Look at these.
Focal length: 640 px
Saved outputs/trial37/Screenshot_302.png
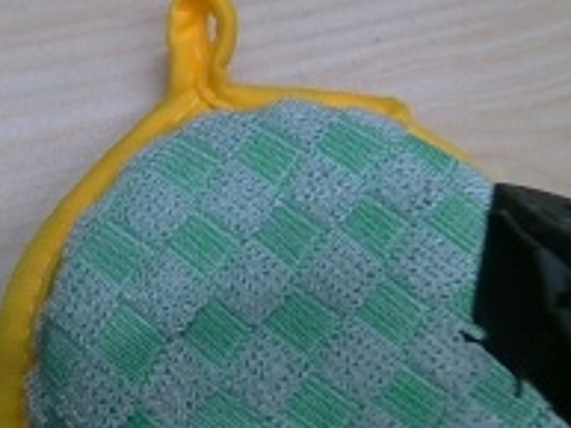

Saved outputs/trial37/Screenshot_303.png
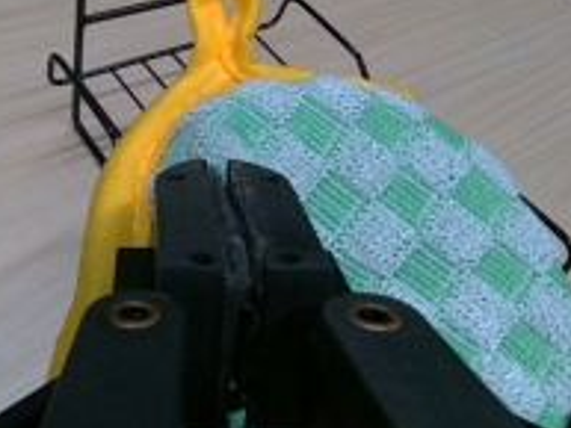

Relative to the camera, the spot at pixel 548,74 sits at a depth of forty-six centimetres.
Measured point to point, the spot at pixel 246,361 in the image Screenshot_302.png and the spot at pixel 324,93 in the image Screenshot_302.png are seven centimetres apart.
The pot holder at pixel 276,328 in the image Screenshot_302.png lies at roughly twelve centimetres from the camera.
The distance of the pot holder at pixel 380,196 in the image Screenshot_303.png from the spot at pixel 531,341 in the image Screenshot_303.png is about four centimetres.
